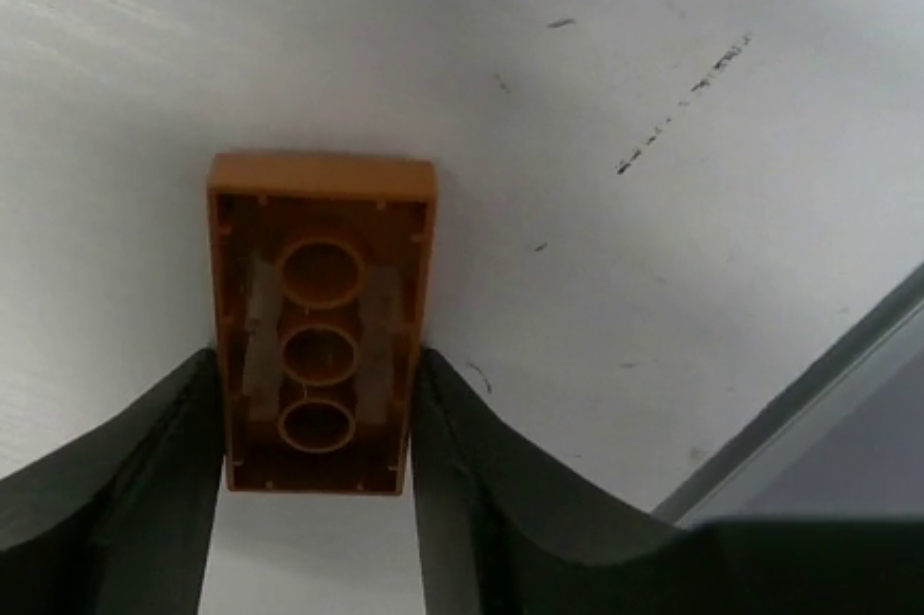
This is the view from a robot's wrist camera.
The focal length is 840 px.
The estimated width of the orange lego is 3.1 cm.
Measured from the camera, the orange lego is 11.7 cm away.
